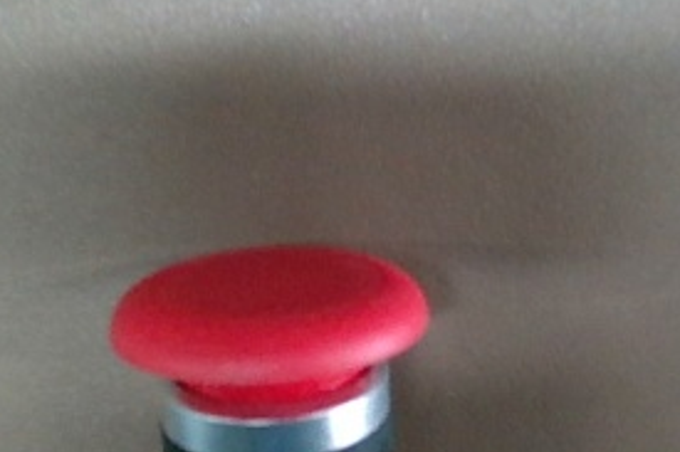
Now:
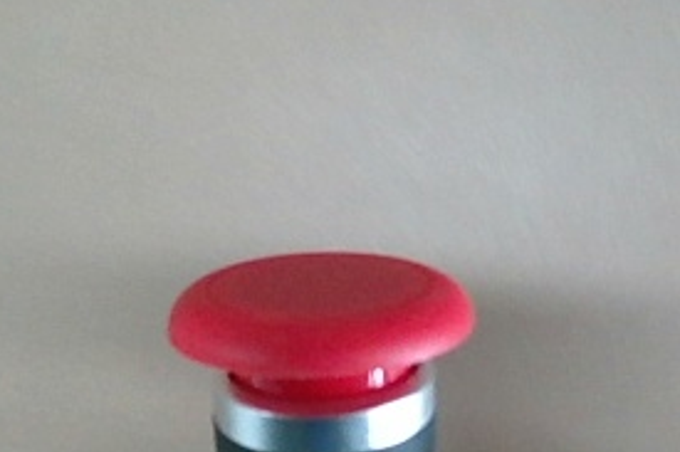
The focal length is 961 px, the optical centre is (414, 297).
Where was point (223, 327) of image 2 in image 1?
moved
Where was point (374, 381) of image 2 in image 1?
moved
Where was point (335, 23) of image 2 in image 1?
out of view
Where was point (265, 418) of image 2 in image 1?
moved
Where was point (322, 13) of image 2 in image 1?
out of view
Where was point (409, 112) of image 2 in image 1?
out of view
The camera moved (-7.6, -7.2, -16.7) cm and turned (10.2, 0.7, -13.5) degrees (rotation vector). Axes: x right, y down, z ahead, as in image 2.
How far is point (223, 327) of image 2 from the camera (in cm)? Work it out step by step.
Same point in image 1: it moved, so can't triangulate
Estimated depth ≈ 12.8 cm
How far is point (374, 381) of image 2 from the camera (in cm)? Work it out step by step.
Same point in image 1: it moved, so can't triangulate
Estimated depth ≈ 12.6 cm
